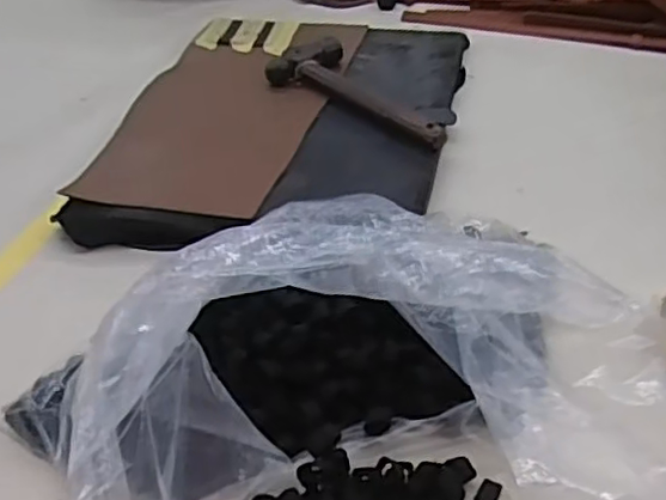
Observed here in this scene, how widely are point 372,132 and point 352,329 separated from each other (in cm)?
25.1

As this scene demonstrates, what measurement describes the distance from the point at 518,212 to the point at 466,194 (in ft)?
0.15

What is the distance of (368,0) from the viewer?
900 millimetres

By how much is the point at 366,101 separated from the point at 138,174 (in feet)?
0.67

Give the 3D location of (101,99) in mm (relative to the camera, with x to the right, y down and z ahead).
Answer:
(-216, -140, 709)

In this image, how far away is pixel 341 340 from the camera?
41.4cm

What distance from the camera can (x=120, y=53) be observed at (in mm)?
764

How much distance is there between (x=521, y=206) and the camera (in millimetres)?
571

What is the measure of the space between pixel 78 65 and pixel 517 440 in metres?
0.59

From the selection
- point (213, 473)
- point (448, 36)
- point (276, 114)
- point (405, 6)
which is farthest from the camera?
point (405, 6)

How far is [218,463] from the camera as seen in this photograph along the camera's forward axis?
37.8cm

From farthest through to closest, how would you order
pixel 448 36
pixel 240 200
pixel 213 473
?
pixel 448 36, pixel 240 200, pixel 213 473

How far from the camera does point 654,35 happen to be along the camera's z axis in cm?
78.4

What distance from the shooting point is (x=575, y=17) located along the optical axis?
0.82 m

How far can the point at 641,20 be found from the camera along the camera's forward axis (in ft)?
2.59

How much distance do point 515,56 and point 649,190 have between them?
0.798 ft

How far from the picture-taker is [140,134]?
0.64 metres

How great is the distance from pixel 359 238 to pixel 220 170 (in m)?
0.33

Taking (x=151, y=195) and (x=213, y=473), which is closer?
(x=213, y=473)

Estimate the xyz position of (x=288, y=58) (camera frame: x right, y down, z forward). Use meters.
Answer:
(-0.040, -0.174, 0.684)

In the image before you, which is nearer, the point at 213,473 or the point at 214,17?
the point at 213,473

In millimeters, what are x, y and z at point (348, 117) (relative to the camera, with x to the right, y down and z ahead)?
(14, -113, 642)
